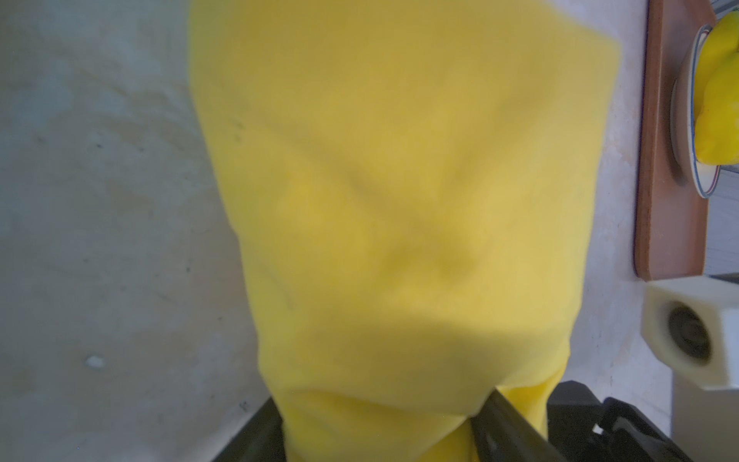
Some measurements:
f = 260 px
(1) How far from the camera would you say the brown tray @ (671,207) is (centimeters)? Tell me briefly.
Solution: The depth at the brown tray is 30.7cm.
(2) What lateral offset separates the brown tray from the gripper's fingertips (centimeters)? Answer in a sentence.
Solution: In the left-right direction, the brown tray is displaced from the claw by 35.4cm to the right.
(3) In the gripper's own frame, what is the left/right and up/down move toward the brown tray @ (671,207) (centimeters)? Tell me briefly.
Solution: The gripper should go 35.4cm to the right and 2.1cm down.
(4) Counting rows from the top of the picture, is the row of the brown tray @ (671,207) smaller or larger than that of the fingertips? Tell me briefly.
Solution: The row number is smaller for the brown tray @ (671,207).
